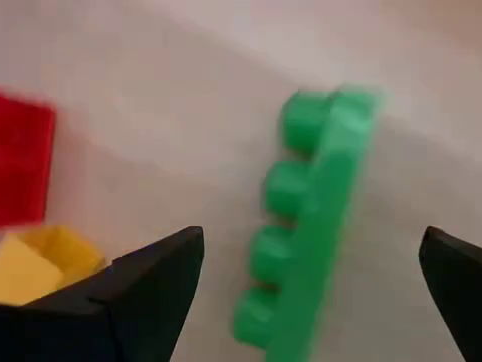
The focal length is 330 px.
Which way must the camera pan, right or left, for the red block at pixel [6, 122] to leave the frame without ever passing the middle?

right

If the camera pans steadily, which direction, left or right, keeps the red block at pixel [6, 122] in view the longest?

left

If the yellow block at pixel [46, 257] slid sideways at a constant speed, which way, right or left, would get it out of the photo later?

right

